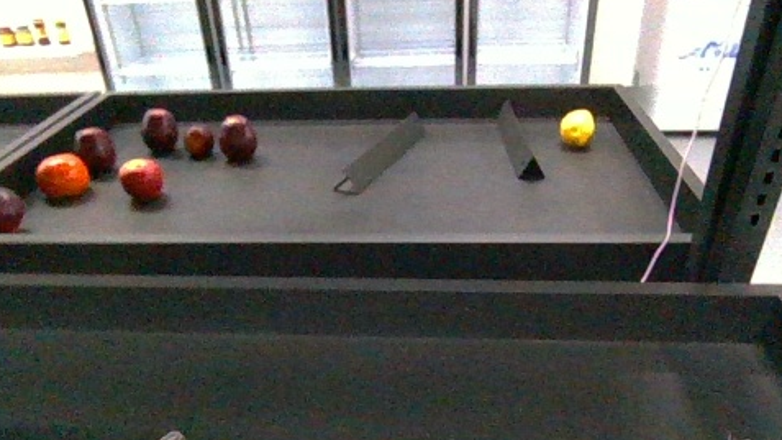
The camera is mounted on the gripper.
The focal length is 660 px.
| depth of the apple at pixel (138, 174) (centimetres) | 115 |
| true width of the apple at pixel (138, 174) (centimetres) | 7 |
